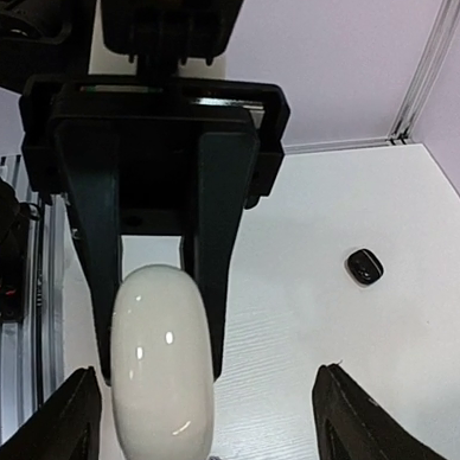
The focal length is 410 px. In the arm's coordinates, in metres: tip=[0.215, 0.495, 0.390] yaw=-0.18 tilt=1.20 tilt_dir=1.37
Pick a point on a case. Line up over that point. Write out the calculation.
Case: pixel (163, 372)
Spot straight below the gripper: (206, 388)
Offset right in the picture ≈ -0.011 m
Offset up in the picture ≈ -0.001 m
Picture right, in the arm's axes = (cos(yaw), sin(yaw)) = (cos(-0.18), sin(-0.18)) = (0.984, -0.179)
Picture up, in the arm's axes = (-sin(yaw), cos(yaw)) = (0.179, 0.984)
Move = offset right × picture right + offset up × picture up = -0.011 × (0.984, -0.179) + (-0.001) × (0.179, 0.984) = (-0.011, 0.001) m
New position = tip + move = (0.215, 0.495) + (-0.011, 0.001) = (0.204, 0.496) m
Length of the move = √((-0.011)² + 0.001²) = 0.011 m
Lined up already (within 0.02 m)? 0.011 < 0.02, so yes
